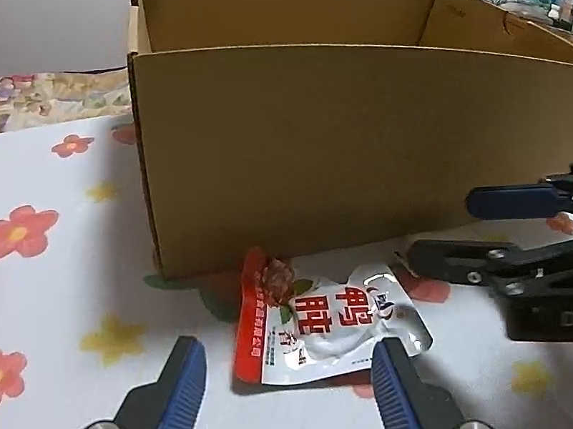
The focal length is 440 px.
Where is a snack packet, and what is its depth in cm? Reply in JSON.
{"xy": [303, 327], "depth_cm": 20.1}
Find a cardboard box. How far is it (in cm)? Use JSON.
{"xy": [312, 110], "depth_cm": 18.2}
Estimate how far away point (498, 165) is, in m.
0.249
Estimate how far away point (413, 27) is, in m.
0.414
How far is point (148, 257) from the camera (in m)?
0.239
